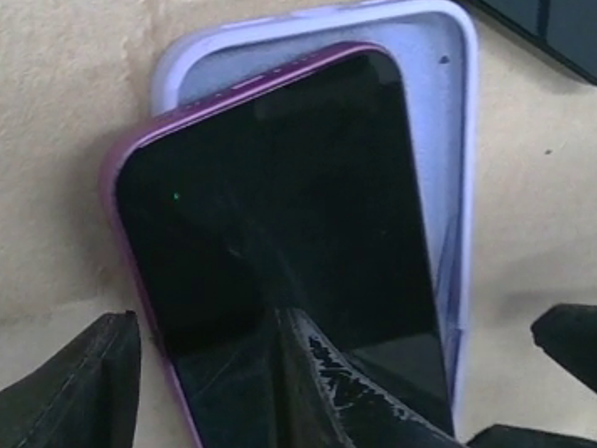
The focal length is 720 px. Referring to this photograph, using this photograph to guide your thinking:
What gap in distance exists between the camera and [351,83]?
5.87 inches

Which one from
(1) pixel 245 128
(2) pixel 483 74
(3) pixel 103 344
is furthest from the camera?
(2) pixel 483 74

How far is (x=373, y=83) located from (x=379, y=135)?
1.2 cm

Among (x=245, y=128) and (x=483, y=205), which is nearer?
(x=245, y=128)

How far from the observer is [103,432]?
0.364ft

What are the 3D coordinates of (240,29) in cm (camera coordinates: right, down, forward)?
(-1.2, -4.0, 14.6)

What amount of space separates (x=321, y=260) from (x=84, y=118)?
5.9 centimetres

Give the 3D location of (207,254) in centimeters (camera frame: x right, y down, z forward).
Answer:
(-1.9, 0.6, 14.6)

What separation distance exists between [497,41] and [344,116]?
0.058 meters

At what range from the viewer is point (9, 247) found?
144 millimetres

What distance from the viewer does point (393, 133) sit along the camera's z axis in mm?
159

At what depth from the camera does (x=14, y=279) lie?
0.482 ft

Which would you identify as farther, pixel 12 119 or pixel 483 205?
pixel 483 205

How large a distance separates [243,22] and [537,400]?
17.1 cm

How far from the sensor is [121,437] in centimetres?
12.6

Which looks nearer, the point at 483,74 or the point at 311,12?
the point at 311,12

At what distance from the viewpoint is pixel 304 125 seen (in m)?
0.147

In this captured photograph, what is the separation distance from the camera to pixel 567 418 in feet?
0.867

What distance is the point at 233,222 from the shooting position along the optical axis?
0.146m

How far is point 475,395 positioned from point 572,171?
2.97 inches

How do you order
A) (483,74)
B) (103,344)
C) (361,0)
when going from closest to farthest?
(103,344) < (361,0) < (483,74)

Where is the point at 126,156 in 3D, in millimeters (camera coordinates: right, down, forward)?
(-32, -12, 131)

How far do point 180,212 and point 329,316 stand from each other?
0.156 ft
